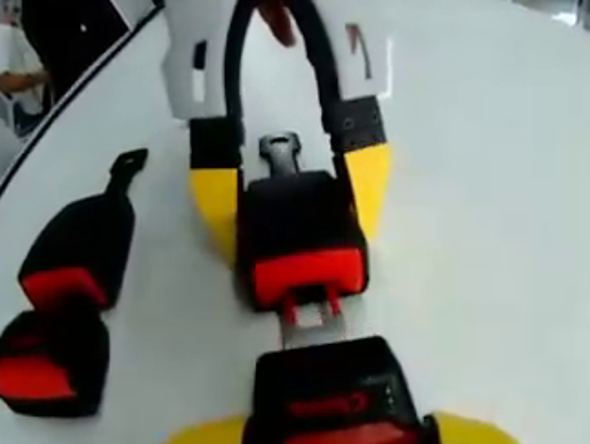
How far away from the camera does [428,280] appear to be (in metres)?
0.166

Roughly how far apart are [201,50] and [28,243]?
0.594 ft

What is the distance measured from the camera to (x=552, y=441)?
0.100 meters

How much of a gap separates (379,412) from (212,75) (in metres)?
0.138

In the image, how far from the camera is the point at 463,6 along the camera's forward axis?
2.592 feet

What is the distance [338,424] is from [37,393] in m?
0.114

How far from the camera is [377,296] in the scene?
163 millimetres

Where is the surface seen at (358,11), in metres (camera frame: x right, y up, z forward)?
(0.025, 0.088, 0.142)

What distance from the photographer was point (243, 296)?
0.169 meters

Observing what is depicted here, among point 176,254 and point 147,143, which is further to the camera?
point 147,143

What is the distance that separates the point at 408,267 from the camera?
174 mm

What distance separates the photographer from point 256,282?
14.9 centimetres

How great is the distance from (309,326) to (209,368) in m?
0.044

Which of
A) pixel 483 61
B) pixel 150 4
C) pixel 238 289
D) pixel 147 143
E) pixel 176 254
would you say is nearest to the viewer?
pixel 238 289

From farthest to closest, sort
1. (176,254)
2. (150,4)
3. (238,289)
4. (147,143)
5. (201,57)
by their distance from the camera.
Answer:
(150,4), (147,143), (176,254), (238,289), (201,57)

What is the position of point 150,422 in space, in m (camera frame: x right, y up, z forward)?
(-0.057, -0.075, 0.126)

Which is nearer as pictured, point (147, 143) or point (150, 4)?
point (147, 143)

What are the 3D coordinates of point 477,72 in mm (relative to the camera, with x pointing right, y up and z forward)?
(205, 177, 384)

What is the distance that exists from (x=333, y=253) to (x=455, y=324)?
6.0cm

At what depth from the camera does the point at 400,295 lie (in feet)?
0.531

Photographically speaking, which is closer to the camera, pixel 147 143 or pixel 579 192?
pixel 579 192

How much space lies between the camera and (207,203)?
16.5 centimetres

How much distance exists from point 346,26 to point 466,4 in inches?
37.23
